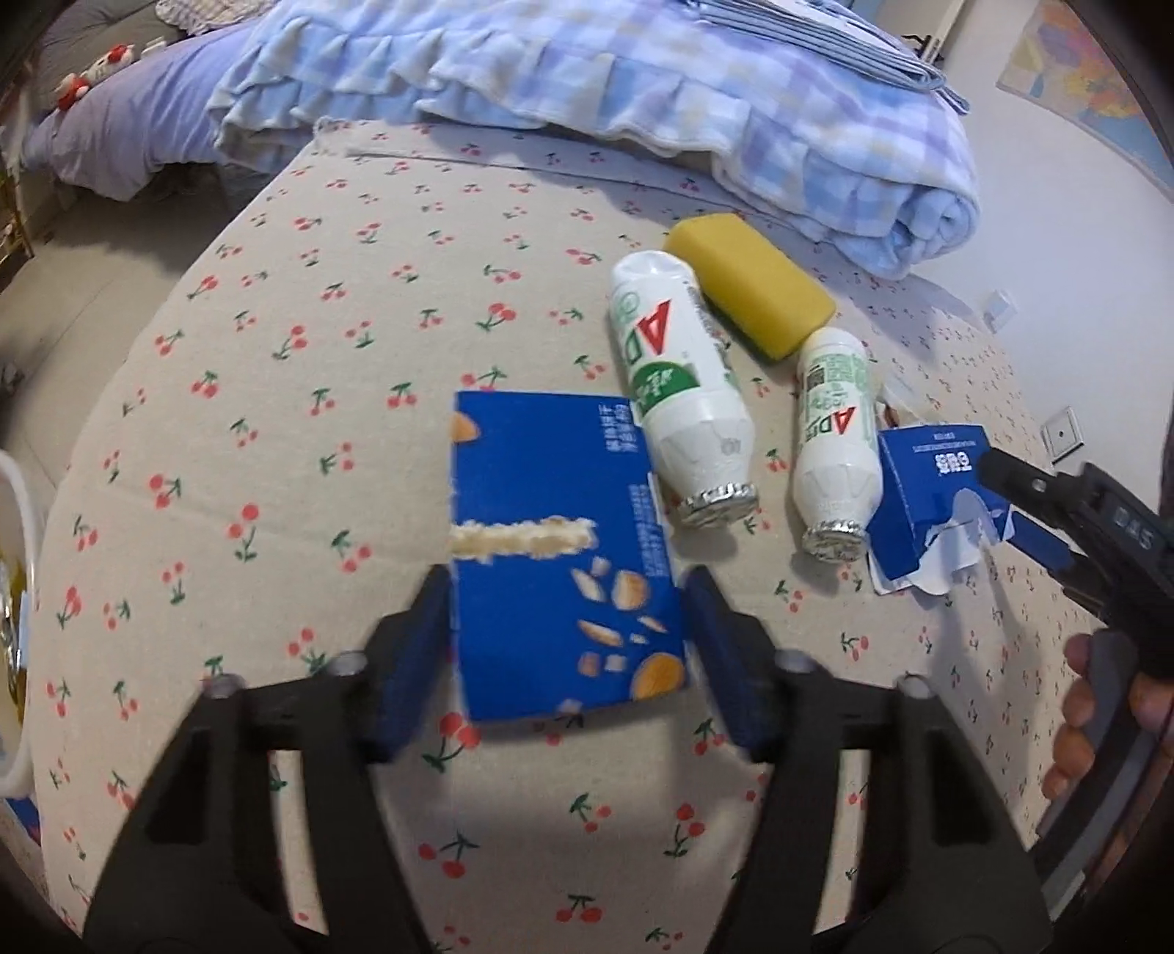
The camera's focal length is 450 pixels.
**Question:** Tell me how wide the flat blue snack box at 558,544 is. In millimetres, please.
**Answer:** About 57mm across.

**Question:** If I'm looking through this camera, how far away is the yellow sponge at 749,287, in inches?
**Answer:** I'd say 7.5in.

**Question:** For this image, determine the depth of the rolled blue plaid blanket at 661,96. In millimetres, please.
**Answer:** It's roughly 200mm from the lens.

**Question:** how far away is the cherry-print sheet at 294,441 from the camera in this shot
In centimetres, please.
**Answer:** Somewhere near 13.3cm.

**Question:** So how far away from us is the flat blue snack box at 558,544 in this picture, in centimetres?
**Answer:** The flat blue snack box at 558,544 sits about 11.5cm away.

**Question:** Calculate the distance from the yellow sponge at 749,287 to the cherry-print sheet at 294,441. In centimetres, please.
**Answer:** Looks like 20.2cm.

